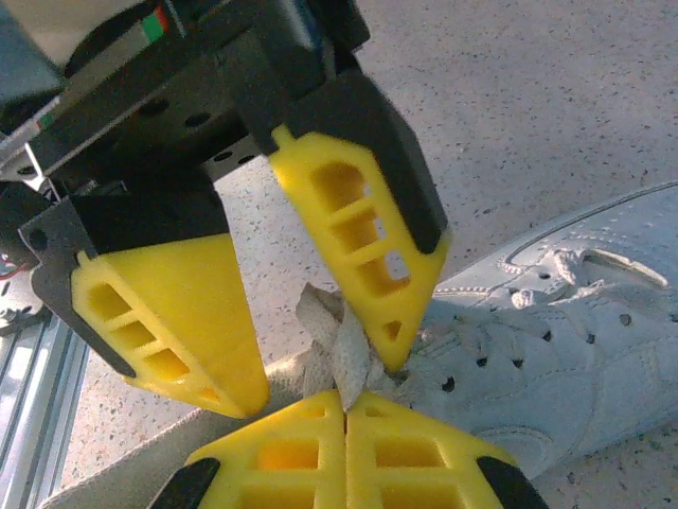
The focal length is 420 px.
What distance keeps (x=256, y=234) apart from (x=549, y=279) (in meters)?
0.214

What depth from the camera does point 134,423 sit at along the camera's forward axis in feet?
0.842

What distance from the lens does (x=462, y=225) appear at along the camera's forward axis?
0.831 ft

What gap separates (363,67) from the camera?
1.258ft

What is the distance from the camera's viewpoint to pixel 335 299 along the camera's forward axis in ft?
0.352

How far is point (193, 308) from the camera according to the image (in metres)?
0.119

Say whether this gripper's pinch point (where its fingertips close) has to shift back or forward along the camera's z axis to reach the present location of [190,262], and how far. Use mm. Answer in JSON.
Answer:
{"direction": "forward", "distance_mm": 34}

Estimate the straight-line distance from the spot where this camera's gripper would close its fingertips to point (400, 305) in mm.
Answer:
27

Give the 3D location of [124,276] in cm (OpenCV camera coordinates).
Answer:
(-5.4, 0.4, 10.3)

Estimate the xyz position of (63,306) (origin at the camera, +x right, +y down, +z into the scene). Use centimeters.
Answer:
(-7.4, 1.3, 10.9)

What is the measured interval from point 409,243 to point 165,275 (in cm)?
6.9

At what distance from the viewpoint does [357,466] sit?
0.061 metres

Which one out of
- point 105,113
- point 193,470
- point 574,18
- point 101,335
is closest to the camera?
point 193,470

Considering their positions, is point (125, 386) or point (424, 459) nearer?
point (424, 459)

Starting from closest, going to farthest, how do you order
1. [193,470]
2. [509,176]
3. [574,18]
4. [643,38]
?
[193,470] → [509,176] → [643,38] → [574,18]

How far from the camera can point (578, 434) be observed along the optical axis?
13.2cm

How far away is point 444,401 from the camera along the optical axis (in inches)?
4.45

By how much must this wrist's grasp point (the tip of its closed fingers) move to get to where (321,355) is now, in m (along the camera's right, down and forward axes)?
(-0.006, -0.010, 0.014)

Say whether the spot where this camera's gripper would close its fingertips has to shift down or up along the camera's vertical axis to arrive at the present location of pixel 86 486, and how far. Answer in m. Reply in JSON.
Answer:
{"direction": "down", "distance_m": 0.035}

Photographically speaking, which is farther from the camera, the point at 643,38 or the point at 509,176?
the point at 643,38

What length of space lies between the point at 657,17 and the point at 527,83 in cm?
9.8

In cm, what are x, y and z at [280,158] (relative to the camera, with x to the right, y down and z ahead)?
(-1.2, -2.0, 8.4)

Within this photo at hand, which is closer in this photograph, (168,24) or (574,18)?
(168,24)

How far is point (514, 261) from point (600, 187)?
0.350ft

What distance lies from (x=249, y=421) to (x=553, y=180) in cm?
21.9

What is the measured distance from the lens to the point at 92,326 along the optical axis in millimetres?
110

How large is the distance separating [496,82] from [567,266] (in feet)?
0.713
